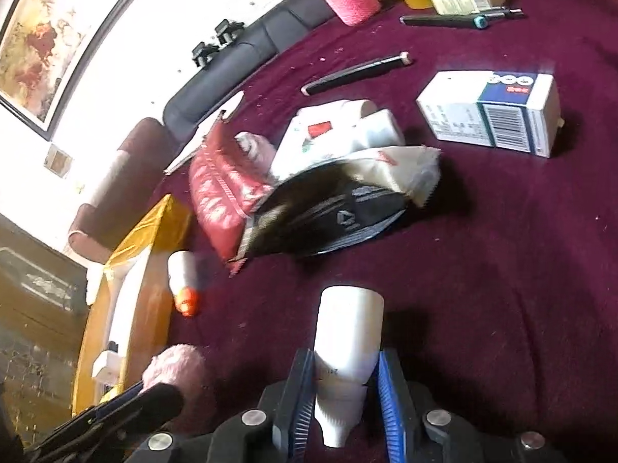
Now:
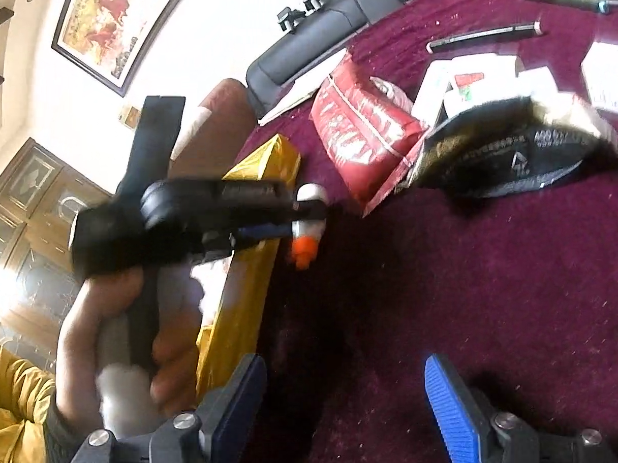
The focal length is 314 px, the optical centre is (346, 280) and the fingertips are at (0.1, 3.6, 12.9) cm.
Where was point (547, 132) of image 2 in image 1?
[363, 188]
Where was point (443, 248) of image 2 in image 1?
[286, 305]
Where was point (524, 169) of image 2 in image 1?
[353, 223]
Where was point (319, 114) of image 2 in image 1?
[193, 178]
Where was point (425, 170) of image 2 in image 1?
[253, 242]
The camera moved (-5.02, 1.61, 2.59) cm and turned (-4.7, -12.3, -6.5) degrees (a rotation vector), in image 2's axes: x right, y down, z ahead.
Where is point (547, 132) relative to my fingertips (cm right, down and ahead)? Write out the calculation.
In image 1: (363, 188)
Lens distortion: too large to triangulate
Depth by eye ≈ 11.2 cm
Right of the camera ≈ 9.4 cm
Down from the camera ≈ -6.9 cm
Offset = (right, down, depth) - fingertips = (9.4, -6.9, 11.2) - (0.1, 3.6, 12.9) = (9.3, -10.5, -1.7) cm
Would closing now pinch that exact spot? no
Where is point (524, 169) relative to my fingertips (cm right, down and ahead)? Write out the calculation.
In image 1: (353, 223)
Lens distortion: too large to triangulate
Depth by eye ≈ 13.5 cm
Right of the camera ≈ 9.1 cm
Down from the camera ≈ -5.7 cm
Offset = (right, down, depth) - fingertips = (9.1, -5.7, 13.5) - (0.1, 3.6, 12.9) = (9.0, -9.3, 0.6) cm
Would closing now pinch that exact spot? no
